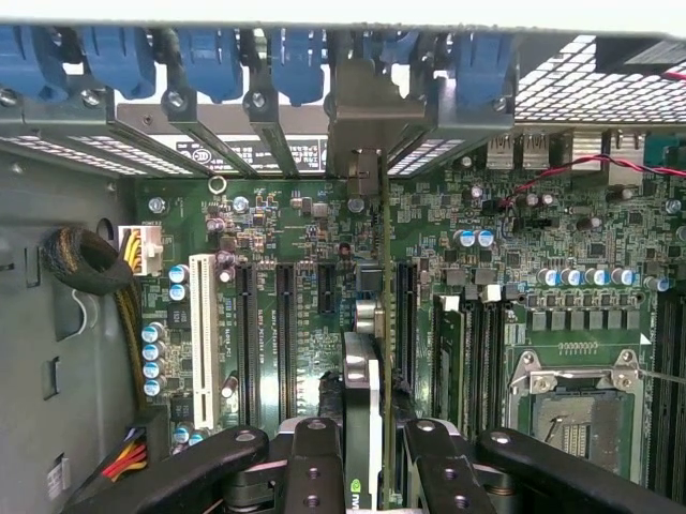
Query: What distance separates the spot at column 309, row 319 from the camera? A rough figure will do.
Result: 220 millimeters
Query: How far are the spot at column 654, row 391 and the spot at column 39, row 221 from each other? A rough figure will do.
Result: 306 millimeters
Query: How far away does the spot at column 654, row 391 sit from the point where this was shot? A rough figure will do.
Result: 231 millimeters
